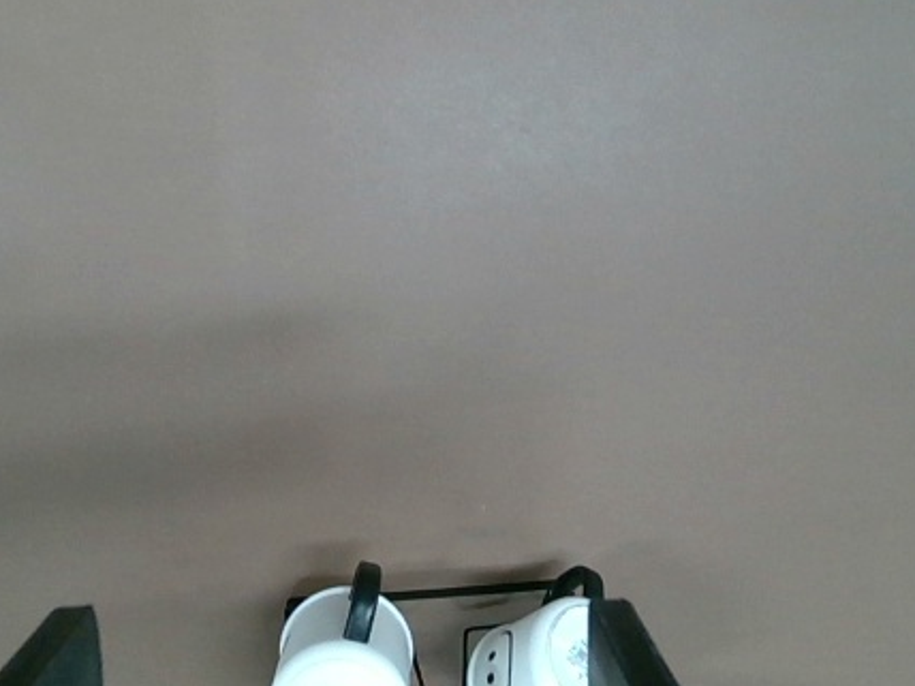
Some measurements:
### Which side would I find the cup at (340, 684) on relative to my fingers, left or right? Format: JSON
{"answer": "left"}

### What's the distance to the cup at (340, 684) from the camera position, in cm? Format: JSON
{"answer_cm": 49.1}

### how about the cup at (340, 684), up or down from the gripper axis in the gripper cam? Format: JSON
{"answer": "down"}

